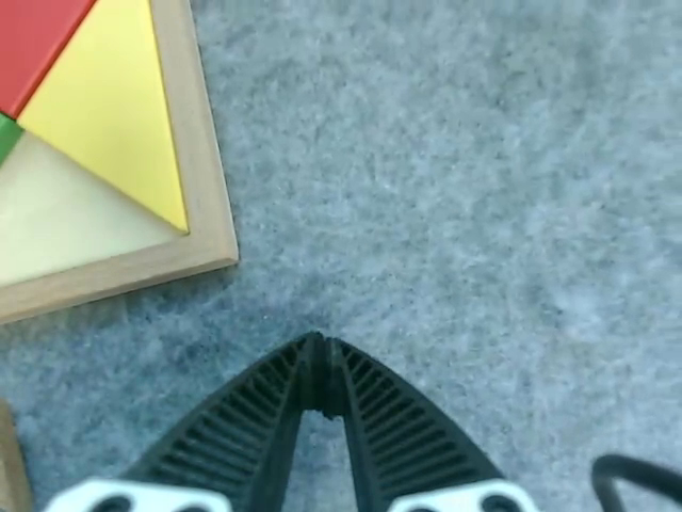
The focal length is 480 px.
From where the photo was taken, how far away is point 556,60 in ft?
0.462

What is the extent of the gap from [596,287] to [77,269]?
0.146 metres

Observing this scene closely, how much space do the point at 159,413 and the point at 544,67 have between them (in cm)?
15.1

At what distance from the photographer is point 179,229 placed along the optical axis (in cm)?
13.8

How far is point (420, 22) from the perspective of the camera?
0.148m

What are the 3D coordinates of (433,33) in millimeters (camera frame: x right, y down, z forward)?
(24, -68, 147)

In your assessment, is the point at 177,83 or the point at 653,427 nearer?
the point at 653,427

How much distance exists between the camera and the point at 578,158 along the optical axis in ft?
0.446

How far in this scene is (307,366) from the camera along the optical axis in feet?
0.371

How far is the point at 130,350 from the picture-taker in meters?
0.144

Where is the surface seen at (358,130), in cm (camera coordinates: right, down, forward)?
(0.2, -3.8, 14.5)

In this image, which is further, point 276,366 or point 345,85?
point 345,85

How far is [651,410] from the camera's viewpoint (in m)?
0.125

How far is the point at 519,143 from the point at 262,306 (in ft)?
0.289

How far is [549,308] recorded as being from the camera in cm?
13.1

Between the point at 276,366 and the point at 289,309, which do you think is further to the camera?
the point at 289,309

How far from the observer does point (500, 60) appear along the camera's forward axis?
0.143 meters

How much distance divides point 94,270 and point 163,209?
1.06 inches

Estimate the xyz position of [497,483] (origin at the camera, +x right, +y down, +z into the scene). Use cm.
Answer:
(2.4, 3.7, 8.0)
